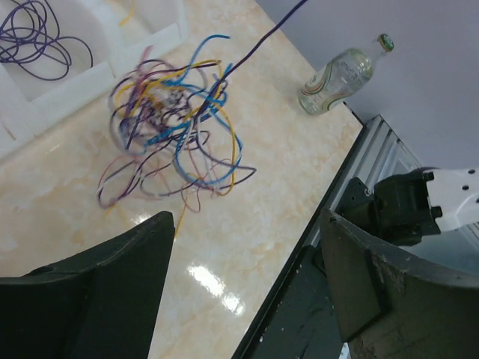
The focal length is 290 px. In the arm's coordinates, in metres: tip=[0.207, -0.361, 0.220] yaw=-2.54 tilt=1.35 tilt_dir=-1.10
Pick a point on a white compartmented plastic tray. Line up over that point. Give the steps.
White compartmented plastic tray: at (34, 104)
Where the gripper would land: (150, 269)
Gap right in the image ≈ -0.136 m
Gap up in the image ≈ 0.126 m
Image right, in the arm's axes = (cos(yaw), sin(yaw)) = (cos(-2.54), sin(-2.54)) = (-0.824, -0.566)
Image up, in the arm's axes = (-sin(yaw), cos(yaw)) = (0.566, -0.824)
Move = gap right × image right + gap up × image up = -0.136 × (-0.824, -0.566) + 0.126 × (0.566, -0.824) = (0.183, -0.027) m
Goal = tip + move = (0.207, -0.361) + (0.183, -0.027) = (0.390, -0.388) m
Length of the move = √(0.183² + (-0.027)²) = 0.185 m
Lined up before moving (within 0.02 m)? 0.185 ≥ 0.02, so no
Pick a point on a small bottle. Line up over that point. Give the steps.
Small bottle: at (349, 70)
Where the gripper would land: (150, 269)
Gap right in the image ≈ 0.231 m
Gap up in the image ≈ 0.300 m
Image right, in the arm's axes = (cos(yaw), sin(yaw)) = (cos(-2.54), sin(-2.54)) = (-0.824, -0.566)
Image up, in the arm's axes = (-sin(yaw), cos(yaw)) = (0.566, -0.824)
Move = gap right × image right + gap up × image up = 0.231 × (-0.824, -0.566) + 0.300 × (0.566, -0.824) = (-0.021, -0.378) m
Goal = tip + move = (0.207, -0.361) + (-0.021, -0.378) = (0.186, -0.739) m
Length of the move = √((-0.021)² + (-0.378)²) = 0.379 m
Lined up before moving (within 0.02 m)? 0.379 ≥ 0.02, so no
